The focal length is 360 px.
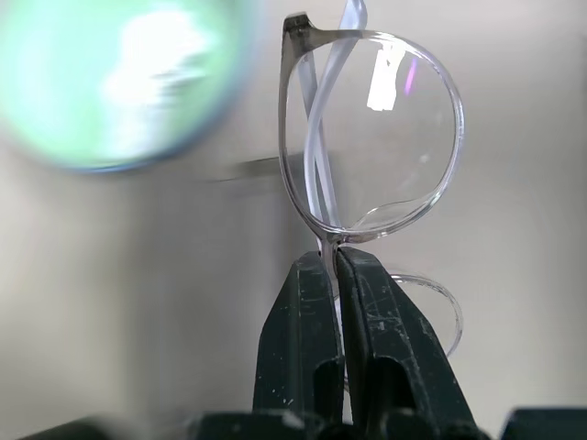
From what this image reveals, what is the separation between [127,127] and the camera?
0.233 metres

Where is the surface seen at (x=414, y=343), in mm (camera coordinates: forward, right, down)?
(63, 21, 21)

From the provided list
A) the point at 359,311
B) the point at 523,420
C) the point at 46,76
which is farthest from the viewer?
the point at 46,76

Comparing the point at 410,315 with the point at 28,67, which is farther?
the point at 28,67

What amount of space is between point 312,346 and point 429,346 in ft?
0.068

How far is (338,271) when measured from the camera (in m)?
0.090

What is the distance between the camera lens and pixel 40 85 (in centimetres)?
24.9

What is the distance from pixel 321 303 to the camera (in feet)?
0.236

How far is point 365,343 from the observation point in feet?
0.208

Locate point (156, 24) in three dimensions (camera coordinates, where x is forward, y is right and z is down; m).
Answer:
(0.241, -0.092, -0.134)

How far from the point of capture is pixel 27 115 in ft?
0.816

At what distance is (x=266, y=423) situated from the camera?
0.165 ft

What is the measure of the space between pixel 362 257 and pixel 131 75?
0.221 meters

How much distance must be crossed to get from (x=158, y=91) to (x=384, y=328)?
0.224 m

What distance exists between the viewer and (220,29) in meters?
0.231

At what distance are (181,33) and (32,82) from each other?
113 millimetres

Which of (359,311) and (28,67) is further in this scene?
(28,67)

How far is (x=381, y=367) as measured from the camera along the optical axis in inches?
2.42

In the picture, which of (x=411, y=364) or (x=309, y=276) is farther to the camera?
(x=309, y=276)

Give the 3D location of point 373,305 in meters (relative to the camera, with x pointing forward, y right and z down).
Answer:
(0.070, 0.016, 0.016)

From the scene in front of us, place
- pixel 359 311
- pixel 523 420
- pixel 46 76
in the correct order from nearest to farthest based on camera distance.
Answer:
pixel 523 420
pixel 359 311
pixel 46 76

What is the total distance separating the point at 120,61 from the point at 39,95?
6.4 cm

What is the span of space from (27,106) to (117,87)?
0.232ft
